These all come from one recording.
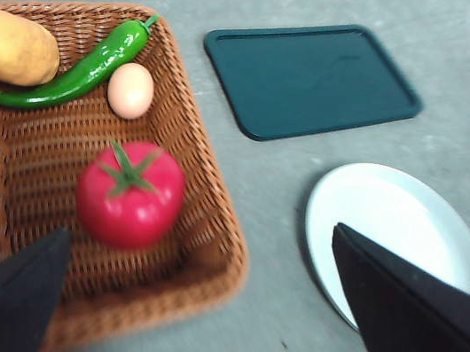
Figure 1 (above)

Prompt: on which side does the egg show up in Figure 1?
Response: left

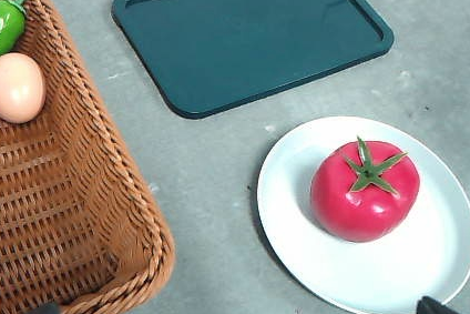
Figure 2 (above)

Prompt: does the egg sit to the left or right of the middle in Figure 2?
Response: left

